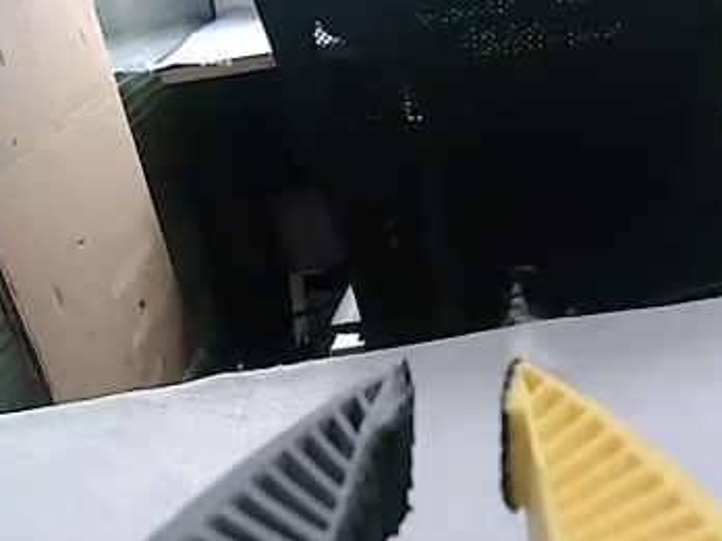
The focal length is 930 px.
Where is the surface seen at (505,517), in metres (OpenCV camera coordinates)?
(0.055, 0.093, 0.358)

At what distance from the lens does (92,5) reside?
4.045 ft

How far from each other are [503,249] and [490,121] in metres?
0.10

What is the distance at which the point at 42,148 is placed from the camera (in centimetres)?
108.5

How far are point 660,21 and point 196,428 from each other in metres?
0.34

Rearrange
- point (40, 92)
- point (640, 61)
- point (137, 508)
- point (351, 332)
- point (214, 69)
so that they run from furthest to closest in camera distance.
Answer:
point (214, 69) > point (40, 92) > point (351, 332) > point (640, 61) > point (137, 508)

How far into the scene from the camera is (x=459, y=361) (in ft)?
1.56

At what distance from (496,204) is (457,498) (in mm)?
276

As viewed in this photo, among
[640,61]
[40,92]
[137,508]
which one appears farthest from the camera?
[40,92]

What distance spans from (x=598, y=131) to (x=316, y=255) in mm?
1191

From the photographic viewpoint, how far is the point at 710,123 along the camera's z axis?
1.855 ft

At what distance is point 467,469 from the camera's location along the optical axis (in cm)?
39.2

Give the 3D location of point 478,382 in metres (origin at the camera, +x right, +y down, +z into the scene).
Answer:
(0.056, 0.054, 0.452)

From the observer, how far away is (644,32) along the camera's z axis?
534 millimetres

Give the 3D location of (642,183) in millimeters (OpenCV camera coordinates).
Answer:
(184, -56, 595)

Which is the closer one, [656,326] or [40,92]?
[656,326]

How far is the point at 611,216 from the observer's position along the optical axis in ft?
2.00

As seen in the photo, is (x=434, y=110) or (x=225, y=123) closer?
(x=434, y=110)

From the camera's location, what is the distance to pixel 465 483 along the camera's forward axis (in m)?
0.38

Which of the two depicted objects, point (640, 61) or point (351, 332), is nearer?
point (640, 61)

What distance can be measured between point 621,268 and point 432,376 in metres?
0.22

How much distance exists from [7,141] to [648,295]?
0.69 meters

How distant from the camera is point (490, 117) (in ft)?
1.89
